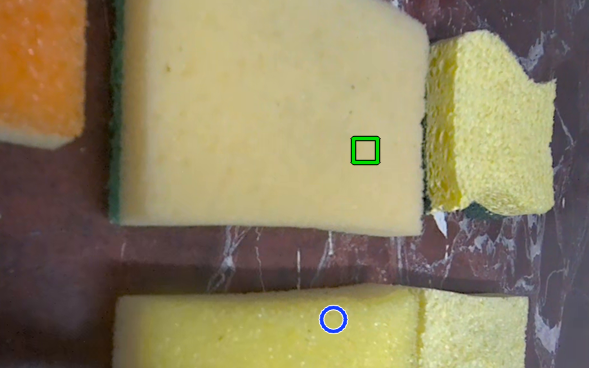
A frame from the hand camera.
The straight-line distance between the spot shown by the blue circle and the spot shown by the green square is 2.0 inches.
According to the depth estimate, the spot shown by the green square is 5.8 inches from the camera.
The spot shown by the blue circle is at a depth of 5.4 inches.
